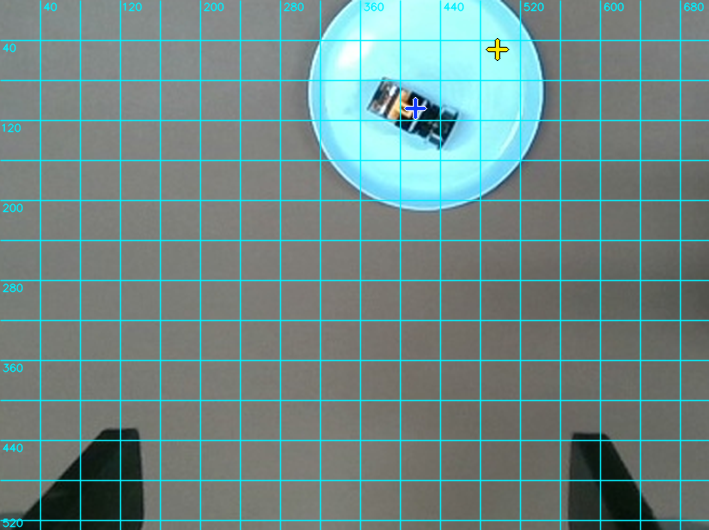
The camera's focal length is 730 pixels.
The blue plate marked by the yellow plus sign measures 0.188 m across.
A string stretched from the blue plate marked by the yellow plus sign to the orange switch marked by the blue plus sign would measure 0.086 m.
